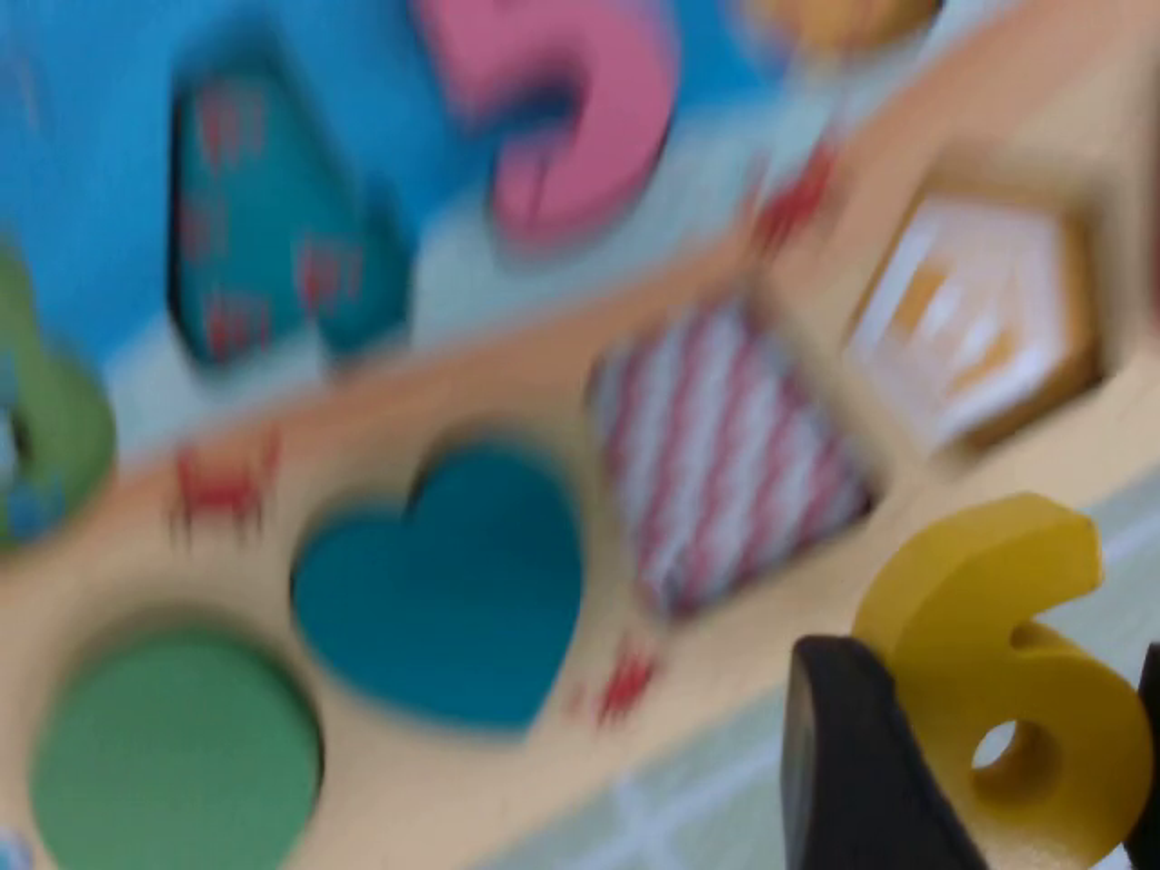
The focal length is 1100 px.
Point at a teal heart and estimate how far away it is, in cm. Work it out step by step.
Location: (444, 588)
Endpoints: (299, 551), (583, 591)
Size in the image = √((583 - 299)² + (591 - 551)²) = 287 px
Physical size ≈ 4.1 cm
Depth = focal length × physical size / size in the image = 1100 × 4.1 / 287 = 15.7 cm
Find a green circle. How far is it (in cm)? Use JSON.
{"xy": [173, 751], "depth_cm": 15.4}
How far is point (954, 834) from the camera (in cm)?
7.9
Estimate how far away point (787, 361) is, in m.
0.170
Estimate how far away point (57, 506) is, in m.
0.157
